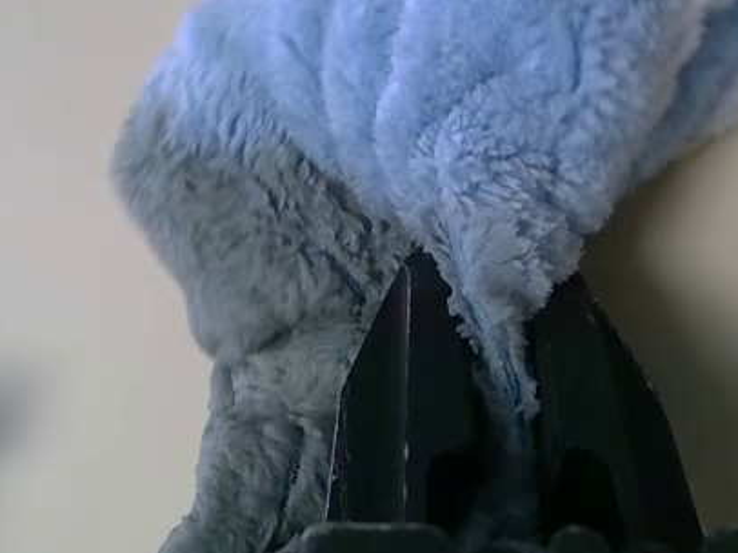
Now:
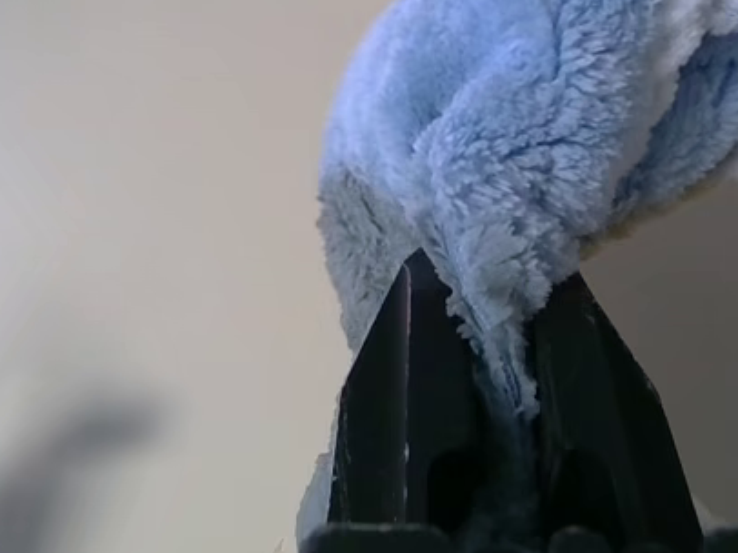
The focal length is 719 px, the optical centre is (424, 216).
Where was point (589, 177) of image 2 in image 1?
moved
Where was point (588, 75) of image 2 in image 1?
moved
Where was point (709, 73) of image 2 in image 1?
moved
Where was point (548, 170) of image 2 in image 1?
moved
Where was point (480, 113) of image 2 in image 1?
moved
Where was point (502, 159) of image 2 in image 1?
moved
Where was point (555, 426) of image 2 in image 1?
on the gripper
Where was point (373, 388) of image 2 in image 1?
on the gripper
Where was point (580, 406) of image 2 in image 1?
on the gripper
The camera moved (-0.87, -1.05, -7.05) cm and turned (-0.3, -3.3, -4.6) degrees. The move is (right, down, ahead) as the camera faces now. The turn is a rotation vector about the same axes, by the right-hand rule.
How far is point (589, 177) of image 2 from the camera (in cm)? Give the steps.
In image 1: it moved, so can't triangulate
Depth by eye ~ 9.6 cm
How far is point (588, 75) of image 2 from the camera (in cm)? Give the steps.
In image 1: it moved, so can't triangulate
Depth by eye ~ 9.7 cm
